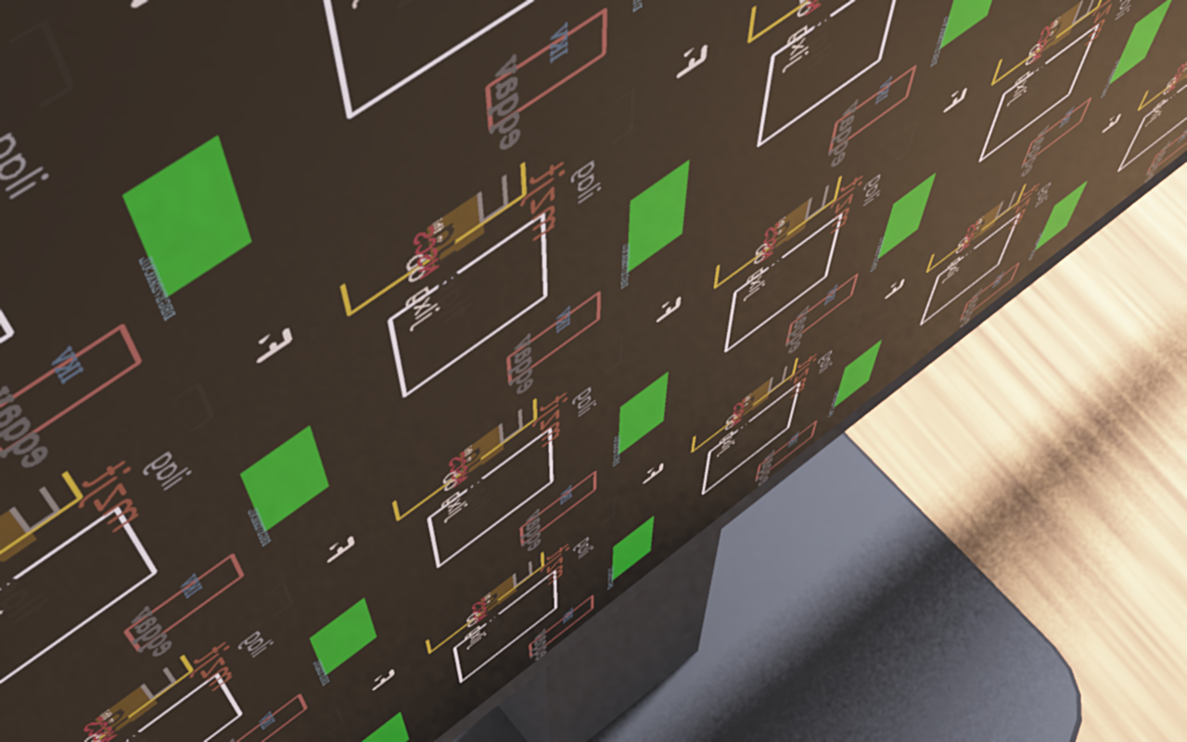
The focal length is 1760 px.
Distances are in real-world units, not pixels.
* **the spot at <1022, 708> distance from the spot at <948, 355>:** 120 mm
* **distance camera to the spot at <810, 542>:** 527 mm
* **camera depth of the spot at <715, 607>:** 518 mm
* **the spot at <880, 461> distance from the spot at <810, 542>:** 41 mm
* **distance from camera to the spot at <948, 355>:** 568 mm
